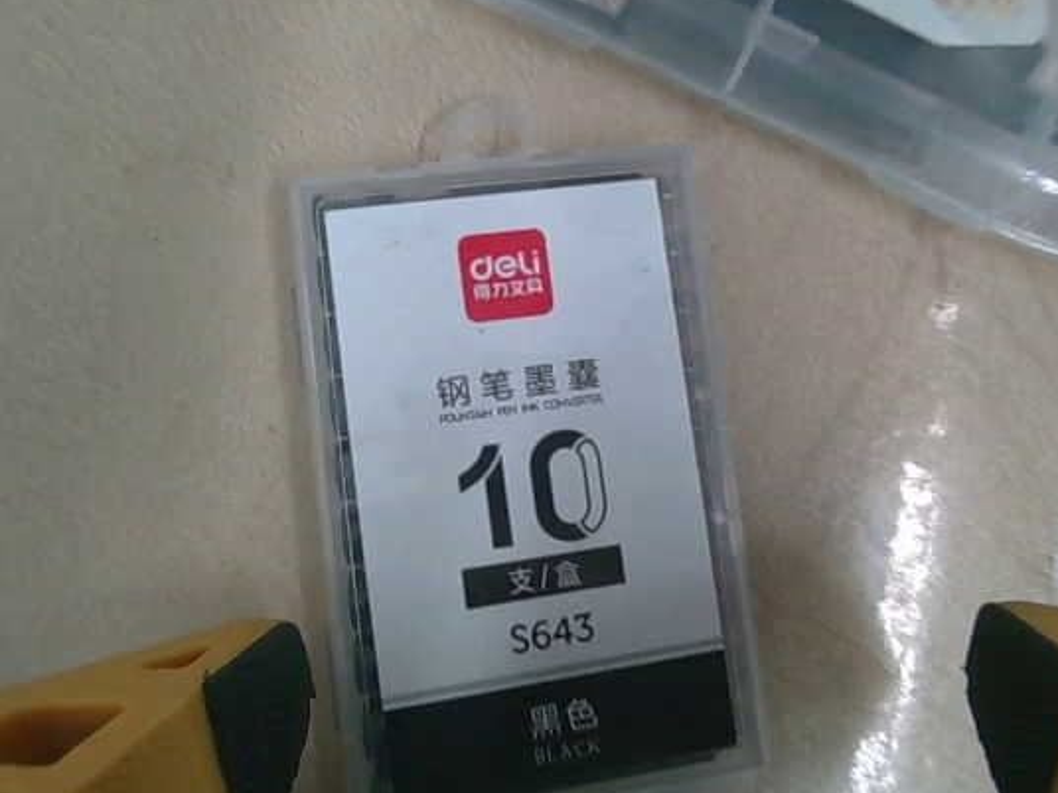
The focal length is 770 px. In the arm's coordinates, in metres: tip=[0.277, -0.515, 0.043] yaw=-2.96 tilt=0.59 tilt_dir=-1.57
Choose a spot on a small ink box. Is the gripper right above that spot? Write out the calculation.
Small ink box: pixel (524, 505)
Spot straight below the gripper: (622, 627)
Gap right in the picture: about -0.013 m
Gap up in the picture: about 0.016 m
Picture right, in the arm's axes = (cos(yaw), sin(yaw)) = (cos(-2.96), sin(-2.96)) = (-0.984, -0.181)
Picture up, in the arm's axes = (-sin(yaw), cos(yaw)) = (0.181, -0.984)
Move = gap right * picture right + gap up * picture up = -0.013 * (-0.984, -0.181) + 0.016 * (0.181, -0.984) = (0.016, -0.013) m
New position = tip + move = (0.277, -0.515) + (0.016, -0.013) = (0.293, -0.528) m
Distance to move = sqrt(0.016^2 + (-0.013)^2) = 0.021 m
Lined up (within 0.02 m)? 0.021 >= 0.02, so no
